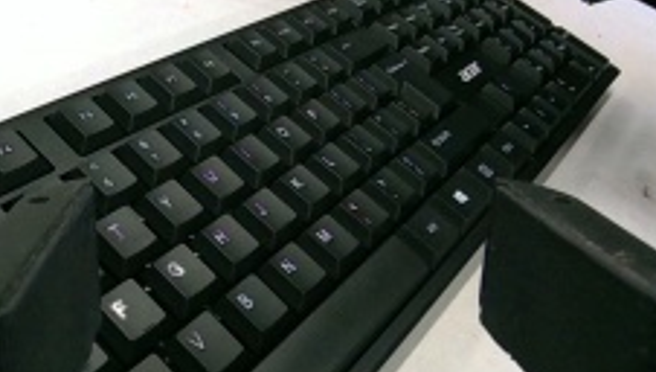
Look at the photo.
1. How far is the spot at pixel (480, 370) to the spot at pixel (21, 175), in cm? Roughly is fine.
roughly 15 centimeters
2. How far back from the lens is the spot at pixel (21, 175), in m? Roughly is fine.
roughly 0.17 meters
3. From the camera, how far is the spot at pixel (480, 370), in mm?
roughly 212 millimeters
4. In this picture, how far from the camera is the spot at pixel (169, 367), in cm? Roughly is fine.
roughly 15 centimeters
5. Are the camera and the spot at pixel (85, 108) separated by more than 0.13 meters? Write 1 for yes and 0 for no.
1
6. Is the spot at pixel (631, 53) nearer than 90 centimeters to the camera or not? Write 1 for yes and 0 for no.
1
